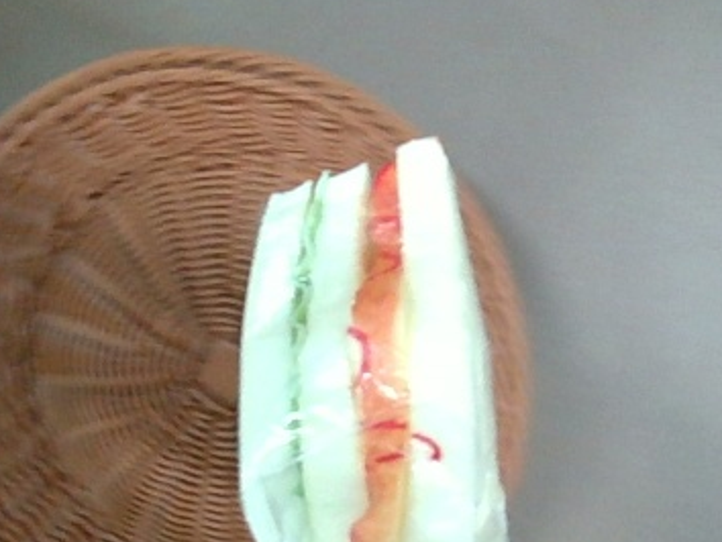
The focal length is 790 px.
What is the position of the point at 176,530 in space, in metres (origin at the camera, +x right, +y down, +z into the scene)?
(-0.095, 0.135, 0.414)

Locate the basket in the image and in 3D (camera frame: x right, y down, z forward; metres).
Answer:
[76, 373], at (-0.144, 0.054, 0.423)

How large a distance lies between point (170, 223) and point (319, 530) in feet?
0.98

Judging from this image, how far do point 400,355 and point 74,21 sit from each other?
352mm

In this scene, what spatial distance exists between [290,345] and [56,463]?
1.025 ft

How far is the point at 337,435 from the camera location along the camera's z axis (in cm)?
14.1

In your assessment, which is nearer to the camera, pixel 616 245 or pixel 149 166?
pixel 616 245

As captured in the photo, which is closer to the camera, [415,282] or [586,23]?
[415,282]

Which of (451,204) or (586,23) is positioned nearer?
(451,204)

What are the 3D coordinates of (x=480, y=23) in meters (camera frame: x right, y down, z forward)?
(0.058, -0.118, 0.385)

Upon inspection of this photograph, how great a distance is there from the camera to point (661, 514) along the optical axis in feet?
1.21

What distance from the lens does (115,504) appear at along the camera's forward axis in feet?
1.37

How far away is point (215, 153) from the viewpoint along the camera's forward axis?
15.87 inches

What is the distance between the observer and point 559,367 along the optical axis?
0.38 meters

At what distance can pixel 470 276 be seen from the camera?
0.541 feet

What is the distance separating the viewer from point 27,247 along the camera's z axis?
413 millimetres

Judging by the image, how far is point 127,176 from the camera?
0.41m

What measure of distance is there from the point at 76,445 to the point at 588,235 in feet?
0.92
